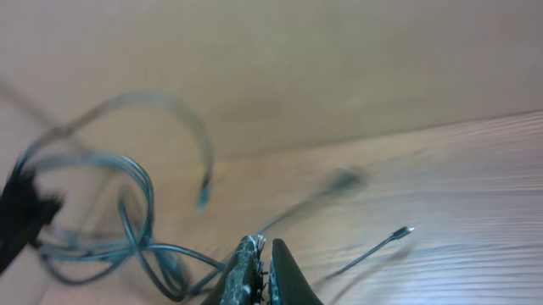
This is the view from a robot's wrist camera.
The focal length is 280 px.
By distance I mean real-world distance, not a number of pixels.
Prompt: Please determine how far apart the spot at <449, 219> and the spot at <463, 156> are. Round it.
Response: The actual distance between the spot at <449, 219> and the spot at <463, 156> is close to 13 cm.

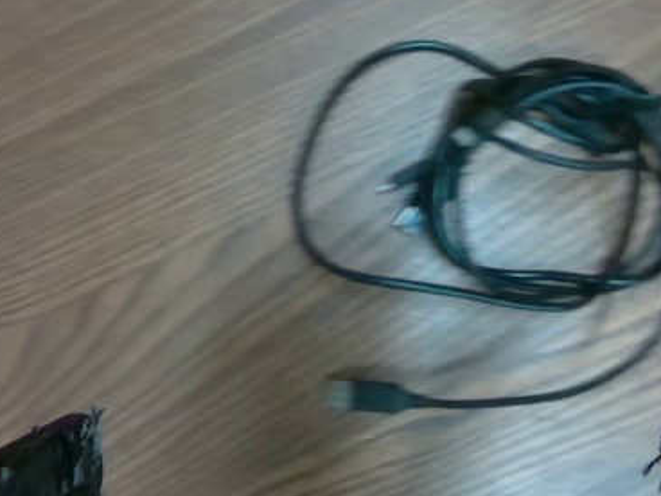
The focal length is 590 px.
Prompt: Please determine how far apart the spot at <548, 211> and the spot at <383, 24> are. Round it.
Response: The actual distance between the spot at <548, 211> and the spot at <383, 24> is close to 13 cm.

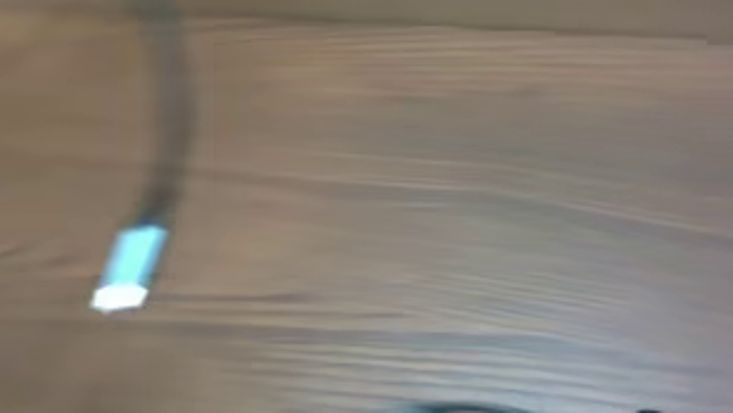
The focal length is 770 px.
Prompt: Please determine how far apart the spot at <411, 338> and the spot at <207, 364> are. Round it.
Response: The actual distance between the spot at <411, 338> and the spot at <207, 364> is close to 14 cm.

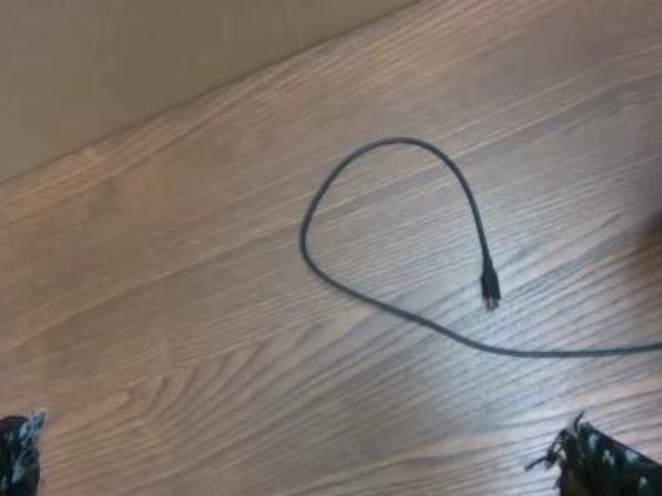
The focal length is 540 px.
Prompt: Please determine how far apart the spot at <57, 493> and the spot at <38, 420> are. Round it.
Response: The actual distance between the spot at <57, 493> and the spot at <38, 420> is close to 7 cm.

